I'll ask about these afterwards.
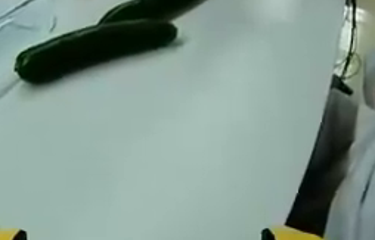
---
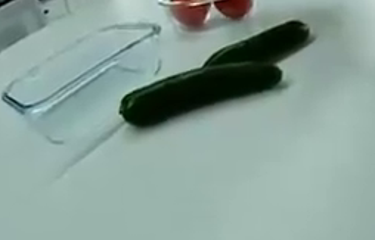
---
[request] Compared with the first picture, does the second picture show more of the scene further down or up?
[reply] up
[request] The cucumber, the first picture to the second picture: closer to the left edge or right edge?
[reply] right edge
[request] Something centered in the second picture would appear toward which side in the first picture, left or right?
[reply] left
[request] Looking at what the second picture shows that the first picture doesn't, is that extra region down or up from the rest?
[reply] up
